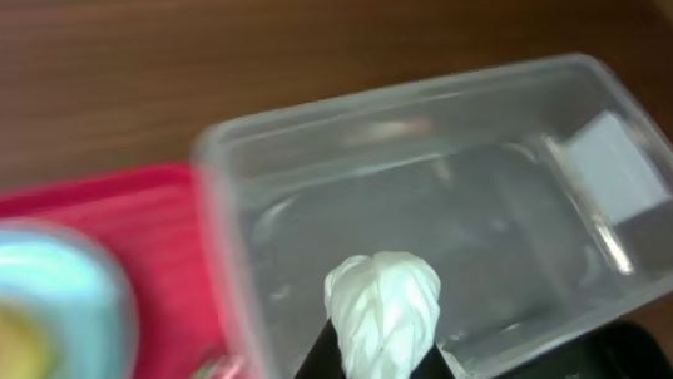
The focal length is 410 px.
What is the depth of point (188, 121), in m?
0.36
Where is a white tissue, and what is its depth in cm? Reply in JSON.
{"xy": [382, 288], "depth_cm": 8.3}
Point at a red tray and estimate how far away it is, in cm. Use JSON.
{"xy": [129, 208], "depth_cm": 30.9}
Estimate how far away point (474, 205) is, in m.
0.37
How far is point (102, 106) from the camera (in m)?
0.35
